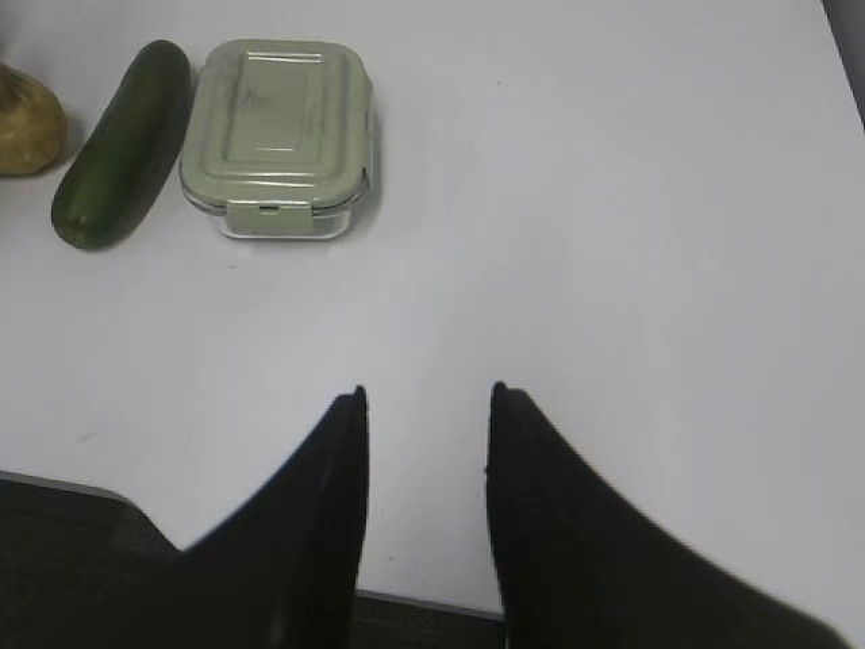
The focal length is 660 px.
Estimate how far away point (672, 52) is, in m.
0.55
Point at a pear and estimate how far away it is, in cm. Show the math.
Position in the image: (27, 122)
Endpoints: (34, 79), (34, 175)
Apparent size = 175 − 79 = 96 px
Actual size ≈ 5.8 cm
Distance from the camera = focal length × actual size ÷ apparent size = 660 × 5.8 ÷ 96 = 39.9 cm
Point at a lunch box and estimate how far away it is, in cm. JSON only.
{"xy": [276, 134], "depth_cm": 38.0}
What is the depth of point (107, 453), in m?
0.33
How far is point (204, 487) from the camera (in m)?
0.33
